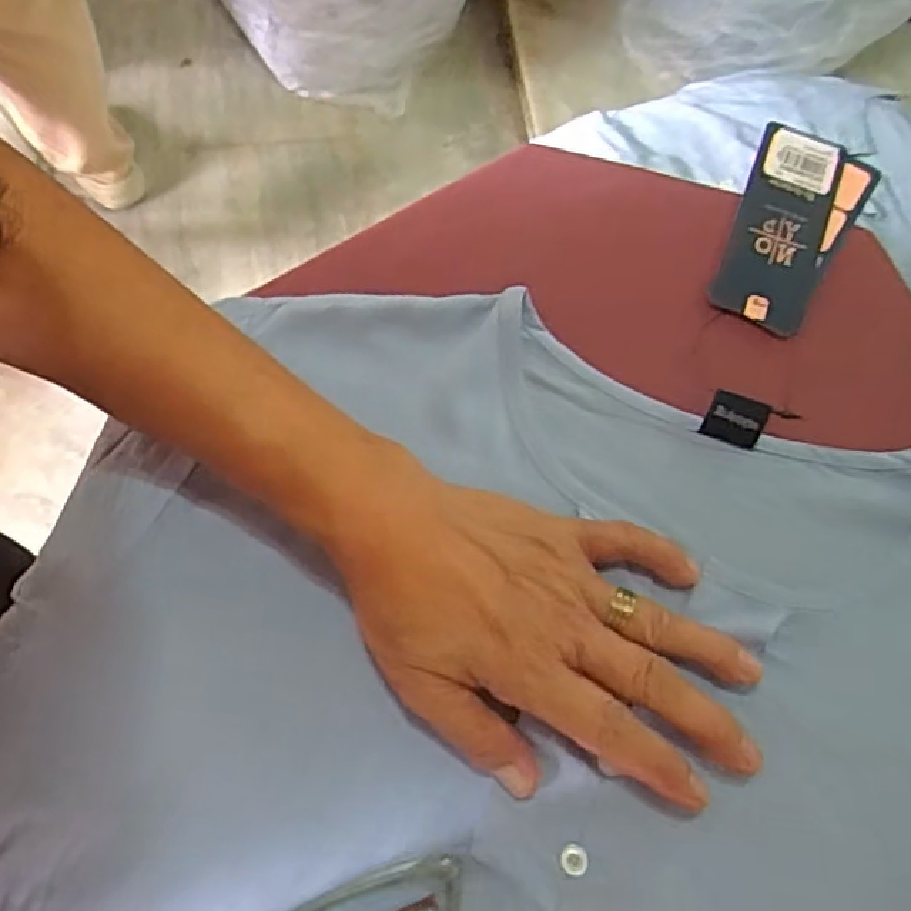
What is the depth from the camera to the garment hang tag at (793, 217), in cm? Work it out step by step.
Opposite edges: (828, 141), (747, 322)
Physical size across the view ≈ 9.9 cm
Size in pixels = √((828 − 747)² + (322 − 141)²) = 198 px
Focal length ≈ 810 px
Distance = focal length × physical size ÷ size in pixels = 810 × 9.9 ÷ 198 = 40.5 cm
